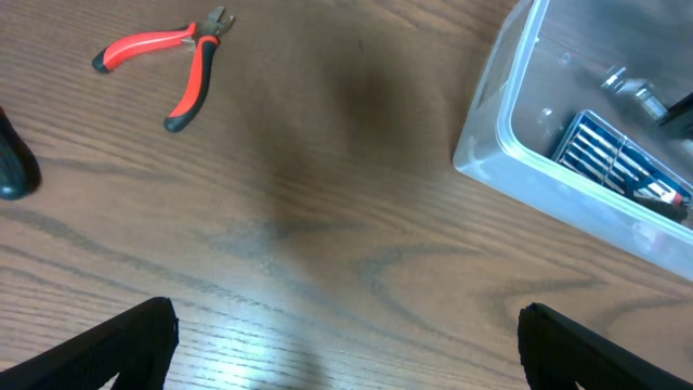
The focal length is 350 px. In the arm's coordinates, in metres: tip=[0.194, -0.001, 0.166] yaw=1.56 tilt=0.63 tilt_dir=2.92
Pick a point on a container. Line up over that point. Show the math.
Container: pixel (569, 39)
Going straight down, the gripper lands at: (312, 276)
Offset right in the image ≈ 0.238 m
Offset up in the image ≈ 0.219 m
Image right, in the arm's axes = (cos(yaw), sin(yaw)) = (cos(1.56), sin(1.56)) = (0.011, 1.000)
Image up, in the arm's axes = (-sin(yaw), cos(yaw)) = (-1.000, 0.011)
Move = offset right · image right + offset up · image up = 0.238 · (0.011, 1.000) + 0.219 · (-1.000, 0.011) = (-0.216, 0.240) m
Goal = tip + move = (0.194, -0.001) + (-0.216, 0.240) = (-0.022, 0.239) m
Distance to move = √((-0.216)² + 0.240²) = 0.323 m
Lined up before moving (within 0.02 m)? 0.323 ≥ 0.02, so no
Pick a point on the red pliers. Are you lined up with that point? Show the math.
Red pliers: pixel (206, 31)
Going straight down, the gripper lands at: (312, 276)
Offset right in the image ≈ -0.090 m
Offset up in the image ≈ 0.192 m
Image right, in the arm's axes = (cos(yaw), sin(yaw)) = (cos(1.56), sin(1.56)) = (0.011, 1.000)
Image up, in the arm's axes = (-sin(yaw), cos(yaw)) = (-1.000, 0.011)
Move = offset right · image right + offset up · image up = -0.090 · (0.011, 1.000) + 0.192 · (-1.000, 0.011) = (-0.193, -0.088) m
Goal = tip + move = (0.194, -0.001) + (-0.193, -0.088) = (0.001, -0.089) m
Distance to move = √((-0.193)² + (-0.088)²) = 0.212 m
Lined up (within 0.02 m)? 0.212 ≥ 0.02, so no
